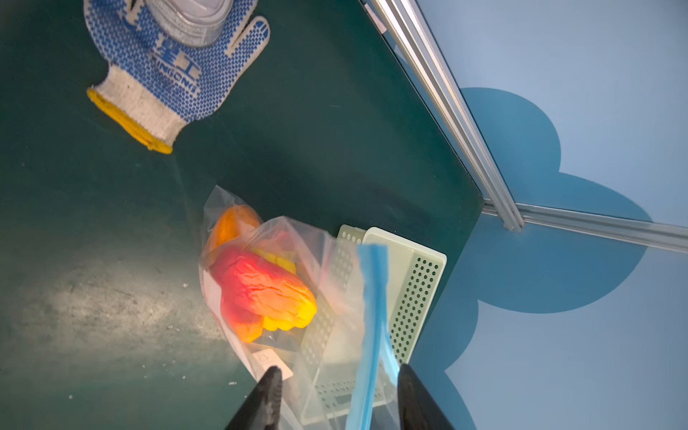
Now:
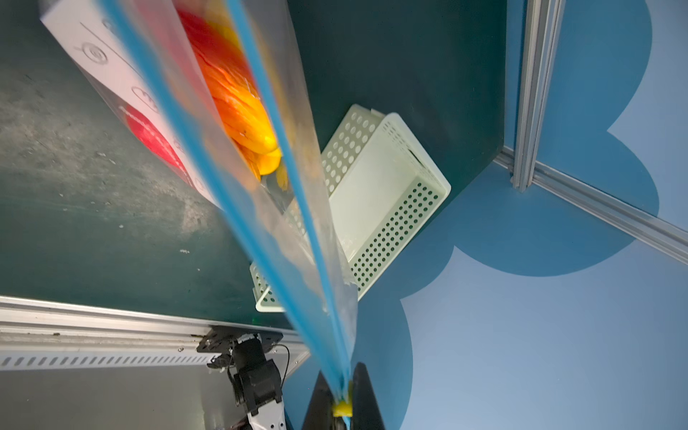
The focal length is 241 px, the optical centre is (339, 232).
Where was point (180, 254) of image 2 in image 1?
[229, 387]
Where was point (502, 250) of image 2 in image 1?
[524, 292]
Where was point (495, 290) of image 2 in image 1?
[535, 336]
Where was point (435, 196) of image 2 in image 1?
[436, 266]
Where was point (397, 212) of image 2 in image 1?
[408, 288]
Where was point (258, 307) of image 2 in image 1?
[302, 421]
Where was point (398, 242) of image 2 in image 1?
[417, 316]
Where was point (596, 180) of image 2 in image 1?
[577, 207]
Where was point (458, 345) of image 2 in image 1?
[522, 410]
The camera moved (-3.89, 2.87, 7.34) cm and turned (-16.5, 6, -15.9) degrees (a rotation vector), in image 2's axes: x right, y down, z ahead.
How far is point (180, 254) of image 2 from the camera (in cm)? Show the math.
In image 1: (229, 387)
Lens distortion: small, but non-square pixels can throw off triangulation
Depth ≈ 35.4 cm
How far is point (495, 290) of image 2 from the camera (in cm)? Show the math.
In image 1: (535, 336)
Lens distortion: small, but non-square pixels can throw off triangulation
Depth ≈ 56.5 cm
